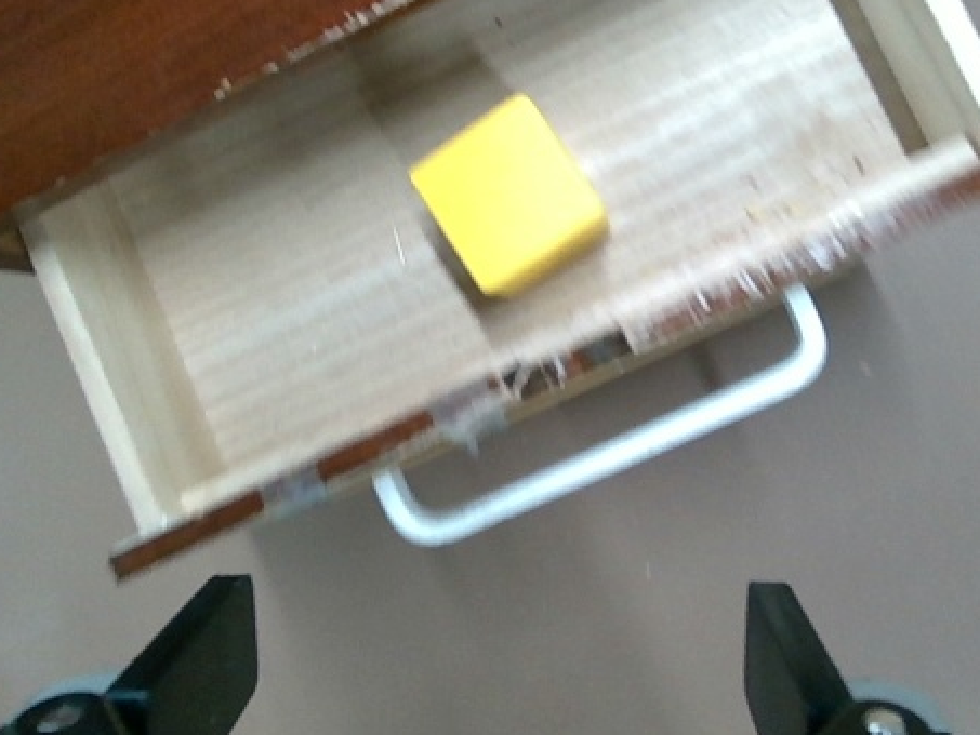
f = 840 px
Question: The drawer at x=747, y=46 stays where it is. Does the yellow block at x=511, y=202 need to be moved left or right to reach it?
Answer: right

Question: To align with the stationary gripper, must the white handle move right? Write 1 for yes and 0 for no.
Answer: 1

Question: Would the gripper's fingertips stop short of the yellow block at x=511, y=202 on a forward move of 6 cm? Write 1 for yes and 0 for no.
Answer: 1

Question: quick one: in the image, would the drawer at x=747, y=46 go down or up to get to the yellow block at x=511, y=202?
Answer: down

